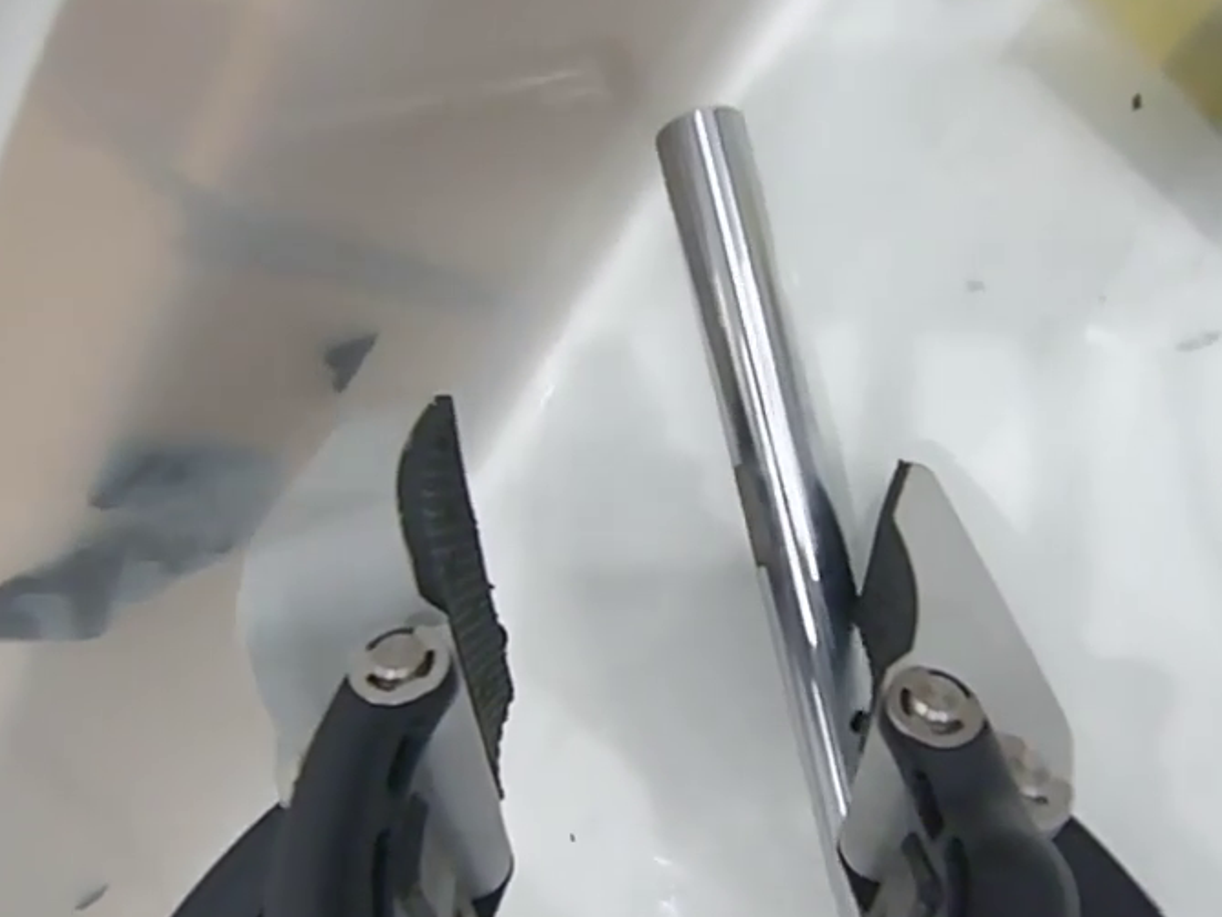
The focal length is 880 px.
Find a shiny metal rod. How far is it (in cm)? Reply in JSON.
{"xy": [749, 391], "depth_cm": 12.9}
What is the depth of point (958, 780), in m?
0.08
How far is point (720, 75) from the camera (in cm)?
13.6
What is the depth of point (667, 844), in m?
0.15
